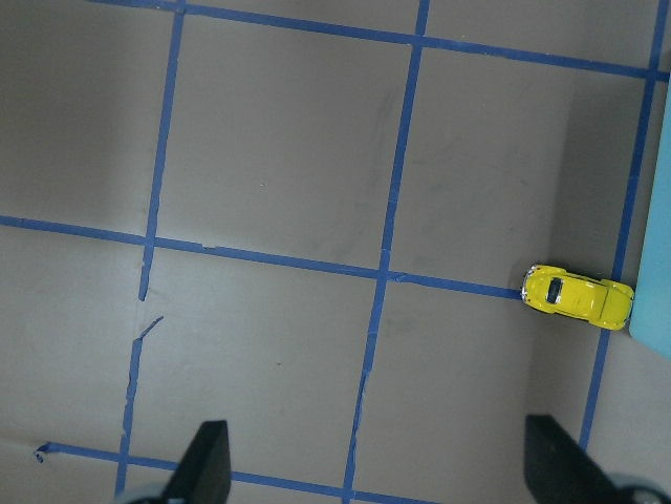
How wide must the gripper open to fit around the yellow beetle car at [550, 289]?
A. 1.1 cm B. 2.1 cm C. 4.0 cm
C
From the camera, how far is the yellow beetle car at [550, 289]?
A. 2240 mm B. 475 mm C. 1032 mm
B
